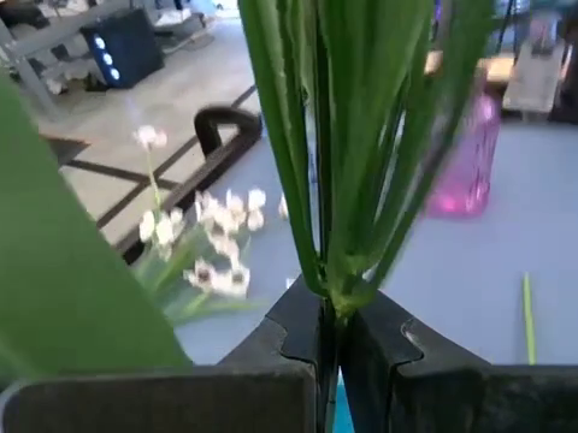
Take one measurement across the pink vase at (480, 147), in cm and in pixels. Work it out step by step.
Real size ≈ 10.2 cm
Edge pixels: (451, 217), (498, 106)
Size in the image = √((498 - 451)² + (217 - 106)²) = 121 px
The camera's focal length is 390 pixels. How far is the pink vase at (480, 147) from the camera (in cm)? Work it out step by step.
Distance = focal length × real size / size in the image = 390 × 10.2 / 121 = 32.9 cm
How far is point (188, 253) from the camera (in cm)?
35.0
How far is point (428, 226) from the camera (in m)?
0.35
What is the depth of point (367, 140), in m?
0.07
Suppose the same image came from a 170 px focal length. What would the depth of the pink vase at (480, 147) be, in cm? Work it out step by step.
Distance = focal length × real size / size in the image = 170 × 10.2 / 121 = 14.3 cm
